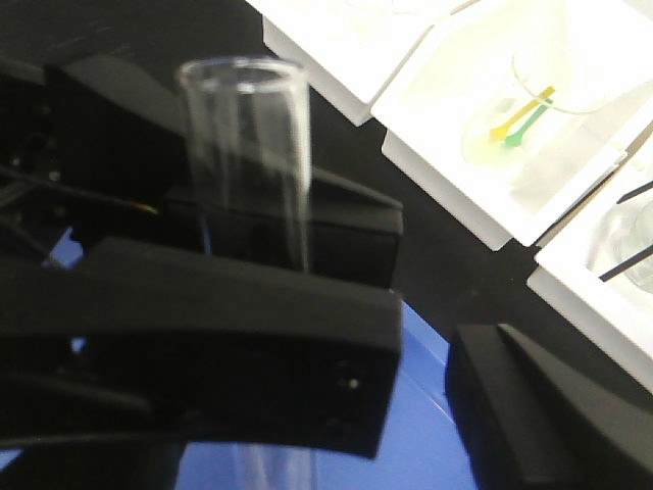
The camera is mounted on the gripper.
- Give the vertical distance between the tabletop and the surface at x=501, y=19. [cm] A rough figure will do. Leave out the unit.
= 10
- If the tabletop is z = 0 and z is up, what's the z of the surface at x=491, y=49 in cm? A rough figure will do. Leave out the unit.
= 8
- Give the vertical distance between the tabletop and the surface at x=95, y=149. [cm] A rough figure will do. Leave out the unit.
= 26
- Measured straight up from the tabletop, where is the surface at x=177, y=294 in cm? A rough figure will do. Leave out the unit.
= 28
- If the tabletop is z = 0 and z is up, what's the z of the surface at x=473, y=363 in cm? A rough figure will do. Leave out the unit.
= 26
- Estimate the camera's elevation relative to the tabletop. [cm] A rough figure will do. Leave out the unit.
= 34
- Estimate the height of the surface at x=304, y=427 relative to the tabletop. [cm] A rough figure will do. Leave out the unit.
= 26
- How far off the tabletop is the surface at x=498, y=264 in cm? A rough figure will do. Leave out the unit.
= 0
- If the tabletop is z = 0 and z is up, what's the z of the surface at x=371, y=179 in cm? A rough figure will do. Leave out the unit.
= 0
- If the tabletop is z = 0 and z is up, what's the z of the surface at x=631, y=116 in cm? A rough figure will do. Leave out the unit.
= 9
